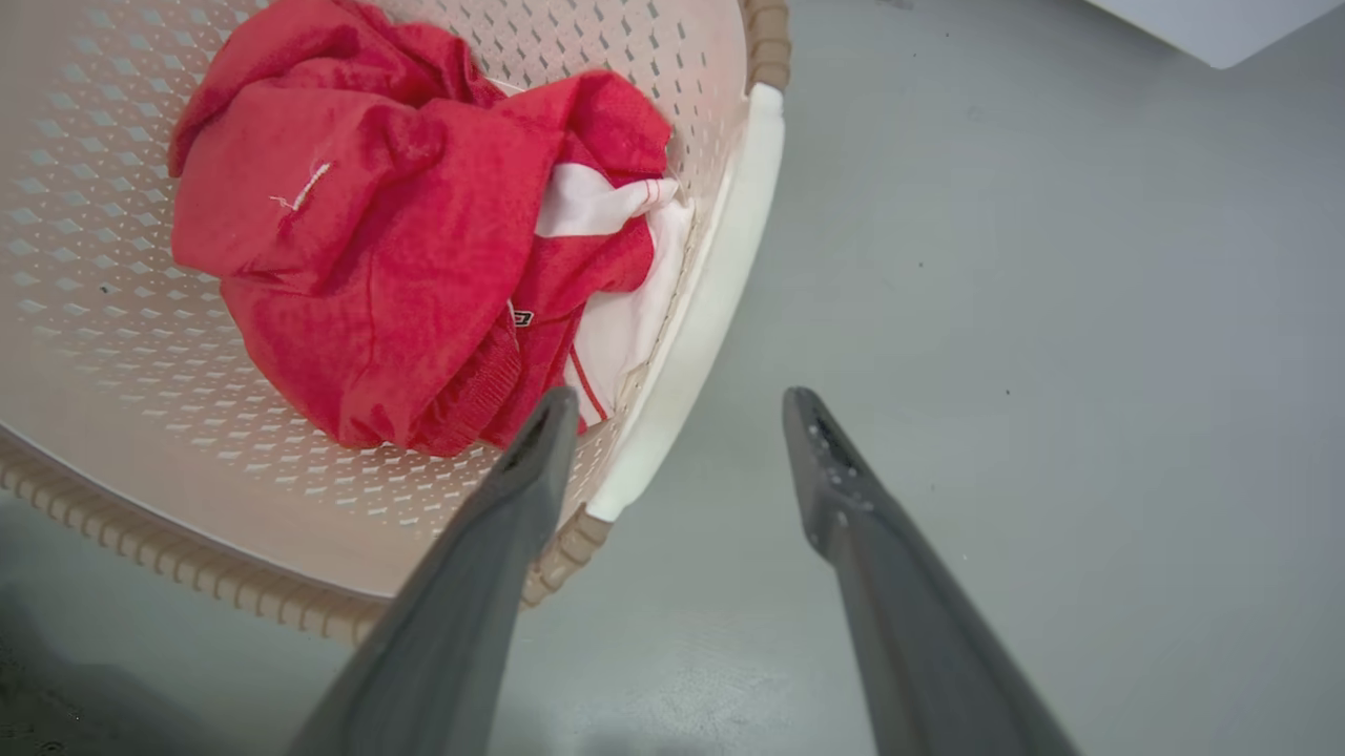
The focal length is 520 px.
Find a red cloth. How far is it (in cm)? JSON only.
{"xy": [361, 164], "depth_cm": 23.2}
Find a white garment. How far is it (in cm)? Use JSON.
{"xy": [591, 208], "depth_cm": 25.6}
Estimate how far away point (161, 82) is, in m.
0.250
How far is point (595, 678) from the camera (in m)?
0.285
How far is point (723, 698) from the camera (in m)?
0.281
